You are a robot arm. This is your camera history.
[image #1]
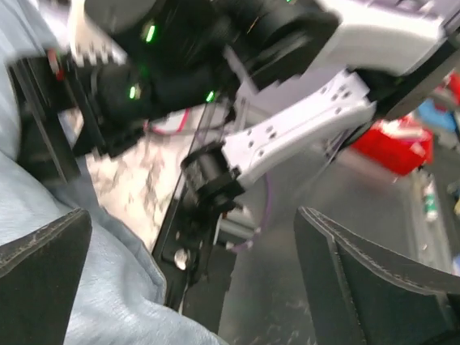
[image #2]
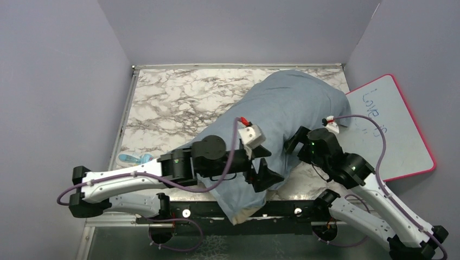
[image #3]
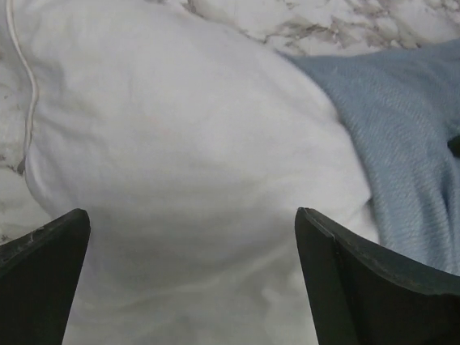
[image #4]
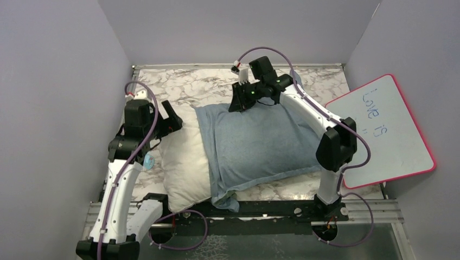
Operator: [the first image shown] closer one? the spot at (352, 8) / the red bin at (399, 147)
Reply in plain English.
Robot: From the camera's viewpoint, the closer of the spot at (352, 8) and the red bin at (399, 147) is the spot at (352, 8).
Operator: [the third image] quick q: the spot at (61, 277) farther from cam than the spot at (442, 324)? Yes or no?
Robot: yes
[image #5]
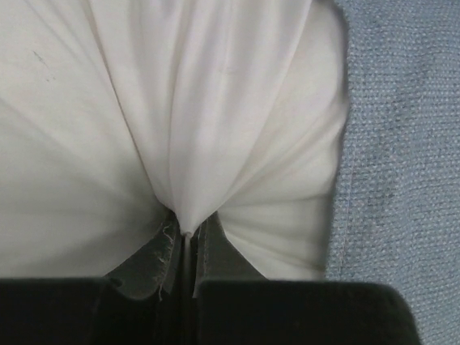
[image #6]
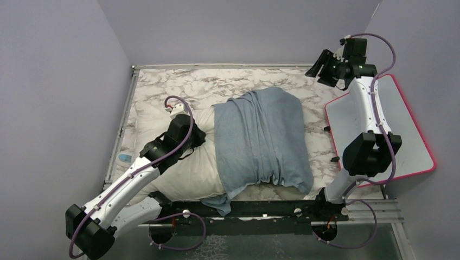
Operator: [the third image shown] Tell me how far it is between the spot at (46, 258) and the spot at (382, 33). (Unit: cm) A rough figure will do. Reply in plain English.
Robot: Measured in 3D, the distance from the spot at (46, 258) to the spot at (382, 33) is 54 cm.
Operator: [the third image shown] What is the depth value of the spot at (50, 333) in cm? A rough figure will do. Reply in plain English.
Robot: The distance between the lens and the spot at (50, 333) is 11 cm.
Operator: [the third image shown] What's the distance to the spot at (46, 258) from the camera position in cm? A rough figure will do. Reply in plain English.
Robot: In camera coordinates, the spot at (46, 258) has a depth of 10 cm.
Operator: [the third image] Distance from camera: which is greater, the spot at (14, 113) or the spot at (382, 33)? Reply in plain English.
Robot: Between the spot at (14, 113) and the spot at (382, 33), the one lying at greater depth is the spot at (382, 33).
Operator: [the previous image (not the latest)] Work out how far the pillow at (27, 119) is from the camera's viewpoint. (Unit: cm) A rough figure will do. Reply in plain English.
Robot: Along the camera's viewing axis, the pillow at (27, 119) is 12 cm out.
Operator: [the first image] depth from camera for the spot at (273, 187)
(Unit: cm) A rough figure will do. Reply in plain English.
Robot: The depth of the spot at (273, 187) is 68 cm.
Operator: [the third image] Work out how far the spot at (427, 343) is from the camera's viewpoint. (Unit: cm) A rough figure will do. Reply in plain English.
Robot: The z-distance from the camera to the spot at (427, 343) is 6 cm.
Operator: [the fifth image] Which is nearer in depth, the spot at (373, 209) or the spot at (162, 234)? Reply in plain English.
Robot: Between the spot at (373, 209) and the spot at (162, 234), the lens is nearest to the spot at (162, 234).
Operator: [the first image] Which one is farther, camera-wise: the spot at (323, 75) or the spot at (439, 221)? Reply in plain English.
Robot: Of the spot at (323, 75) and the spot at (439, 221), the camera is farther from the spot at (439, 221).
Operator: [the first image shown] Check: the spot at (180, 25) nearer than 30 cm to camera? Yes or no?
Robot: yes
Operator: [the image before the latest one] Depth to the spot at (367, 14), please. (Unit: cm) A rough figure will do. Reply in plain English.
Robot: Measured from the camera, the spot at (367, 14) is 14 cm away.
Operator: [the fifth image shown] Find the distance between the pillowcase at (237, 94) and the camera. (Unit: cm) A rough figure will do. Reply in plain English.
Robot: In camera coordinates, the pillowcase at (237, 94) has a depth of 13 cm.
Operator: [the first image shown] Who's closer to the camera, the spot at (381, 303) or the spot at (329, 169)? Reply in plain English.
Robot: Between the spot at (381, 303) and the spot at (329, 169), the one more in the foreground is the spot at (381, 303).
